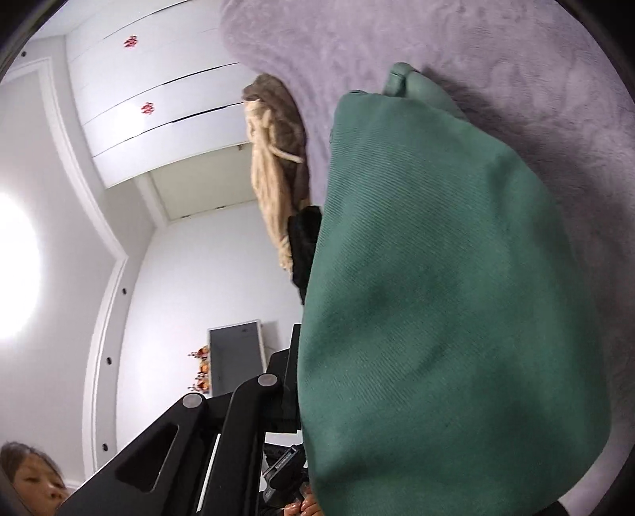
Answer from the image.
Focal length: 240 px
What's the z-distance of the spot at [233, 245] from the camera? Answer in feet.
8.0
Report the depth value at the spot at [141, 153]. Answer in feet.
5.3
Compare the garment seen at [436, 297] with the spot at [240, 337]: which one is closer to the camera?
garment seen at [436, 297]
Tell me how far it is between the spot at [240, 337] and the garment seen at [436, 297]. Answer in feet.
5.9
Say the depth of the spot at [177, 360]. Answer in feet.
5.4
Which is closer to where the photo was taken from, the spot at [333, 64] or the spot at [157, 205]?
spot at [333, 64]
